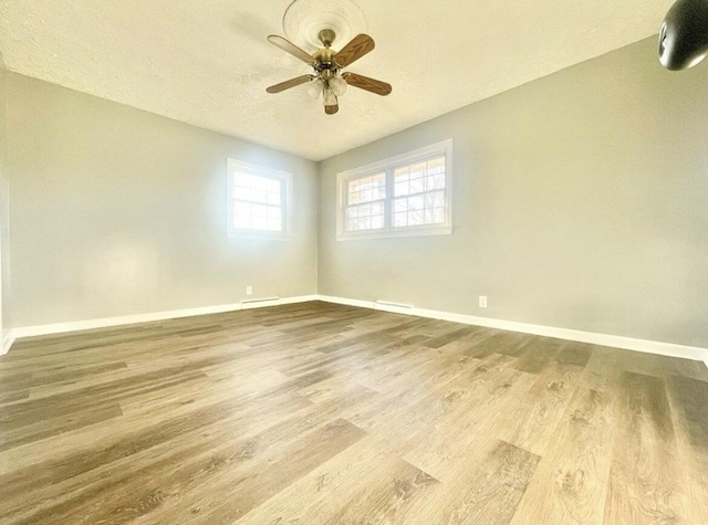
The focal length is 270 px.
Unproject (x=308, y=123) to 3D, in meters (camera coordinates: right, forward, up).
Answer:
(-0.62, 3.57, 1.88)

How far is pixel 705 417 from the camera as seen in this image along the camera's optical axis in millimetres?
1275

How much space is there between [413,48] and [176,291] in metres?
3.82

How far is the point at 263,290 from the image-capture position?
4.38 metres

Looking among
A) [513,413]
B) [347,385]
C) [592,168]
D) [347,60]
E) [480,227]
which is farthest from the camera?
[480,227]

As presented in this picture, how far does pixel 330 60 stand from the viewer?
2.10 metres

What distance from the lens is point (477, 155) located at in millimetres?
3096

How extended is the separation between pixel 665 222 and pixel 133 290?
526cm

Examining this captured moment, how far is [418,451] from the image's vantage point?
104cm

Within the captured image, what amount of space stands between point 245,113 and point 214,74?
26.9 inches

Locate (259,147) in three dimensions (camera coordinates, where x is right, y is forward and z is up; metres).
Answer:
(-1.52, 4.25, 1.84)

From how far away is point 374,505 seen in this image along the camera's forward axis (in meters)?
0.80

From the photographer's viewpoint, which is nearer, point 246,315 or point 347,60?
point 347,60

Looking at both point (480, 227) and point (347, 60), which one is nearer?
point (347, 60)

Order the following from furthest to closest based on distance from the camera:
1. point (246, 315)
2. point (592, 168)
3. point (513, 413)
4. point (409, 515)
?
1. point (246, 315)
2. point (592, 168)
3. point (513, 413)
4. point (409, 515)

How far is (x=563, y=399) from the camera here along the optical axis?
1.44 meters

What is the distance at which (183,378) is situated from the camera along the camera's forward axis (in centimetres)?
168

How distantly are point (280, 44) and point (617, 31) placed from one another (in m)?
2.65

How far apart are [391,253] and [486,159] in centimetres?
171

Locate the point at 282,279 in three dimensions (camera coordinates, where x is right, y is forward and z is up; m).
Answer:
(-1.25, 4.64, -0.29)

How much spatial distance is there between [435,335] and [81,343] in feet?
10.7

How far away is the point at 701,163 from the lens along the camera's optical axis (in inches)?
78.0

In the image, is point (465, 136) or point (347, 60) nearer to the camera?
point (347, 60)
